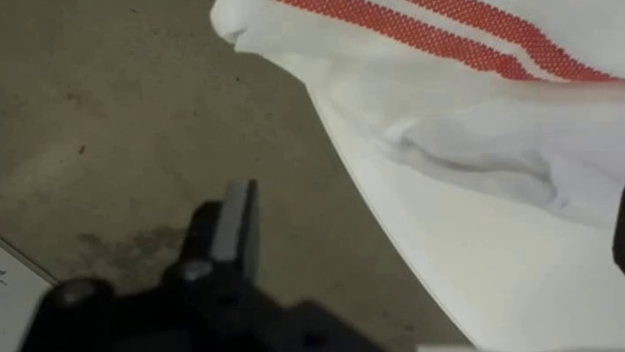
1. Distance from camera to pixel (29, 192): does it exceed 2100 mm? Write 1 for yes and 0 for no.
0
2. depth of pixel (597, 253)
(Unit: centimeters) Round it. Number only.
30
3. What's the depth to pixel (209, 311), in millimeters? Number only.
107
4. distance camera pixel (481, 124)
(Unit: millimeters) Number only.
248
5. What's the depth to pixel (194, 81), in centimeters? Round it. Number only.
121
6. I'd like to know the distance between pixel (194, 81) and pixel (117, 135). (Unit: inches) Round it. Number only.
9
